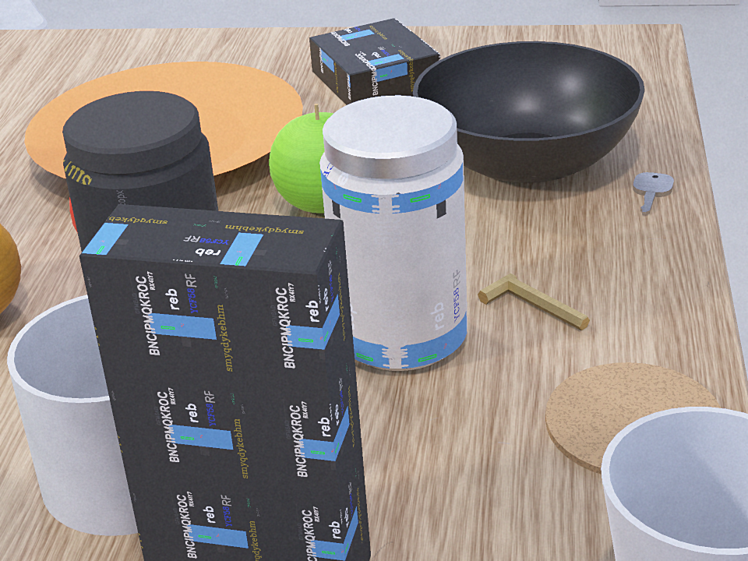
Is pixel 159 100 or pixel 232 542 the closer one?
pixel 232 542

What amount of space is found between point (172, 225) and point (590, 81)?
0.480 m

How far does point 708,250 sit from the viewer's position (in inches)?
30.84

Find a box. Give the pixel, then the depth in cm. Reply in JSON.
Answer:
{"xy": [231, 382], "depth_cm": 50.3}

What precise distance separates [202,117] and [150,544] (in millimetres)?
461

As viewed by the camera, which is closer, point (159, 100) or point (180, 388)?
point (180, 388)

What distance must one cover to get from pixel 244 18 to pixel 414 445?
3.055 m

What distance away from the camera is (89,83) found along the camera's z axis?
0.984 m

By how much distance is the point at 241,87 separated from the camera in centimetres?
97.9

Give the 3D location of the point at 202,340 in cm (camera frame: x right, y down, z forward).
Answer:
(-6.4, 2.2, 49.4)

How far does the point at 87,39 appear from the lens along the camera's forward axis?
3.634ft

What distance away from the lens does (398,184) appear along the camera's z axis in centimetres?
63.9

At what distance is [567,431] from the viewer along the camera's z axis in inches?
25.53

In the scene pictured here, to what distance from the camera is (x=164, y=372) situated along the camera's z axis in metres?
0.508

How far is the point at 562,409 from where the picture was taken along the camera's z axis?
2.174 ft

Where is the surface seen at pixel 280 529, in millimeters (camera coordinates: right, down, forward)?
(-38, 101, 541)

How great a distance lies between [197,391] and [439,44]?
23.87 inches

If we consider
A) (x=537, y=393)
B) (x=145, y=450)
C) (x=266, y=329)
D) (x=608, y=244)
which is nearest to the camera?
(x=266, y=329)

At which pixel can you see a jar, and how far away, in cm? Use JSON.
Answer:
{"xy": [400, 227], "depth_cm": 64.8}
